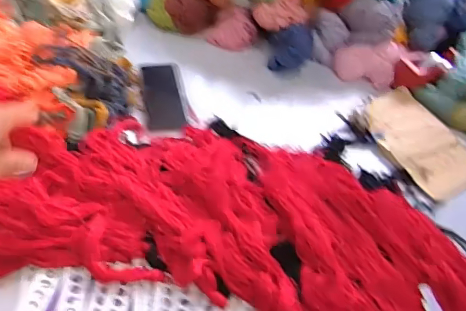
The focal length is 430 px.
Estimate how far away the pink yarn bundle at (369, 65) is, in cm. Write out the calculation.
Edges: (334, 54), (405, 54)
Actual span ≈ 14.8 cm
Span in pixels = 405 − 334 = 71 px
Distance from the camera = focal length × actual span ÷ span in pixels = 430 × 14.8 ÷ 71 = 89.6 cm
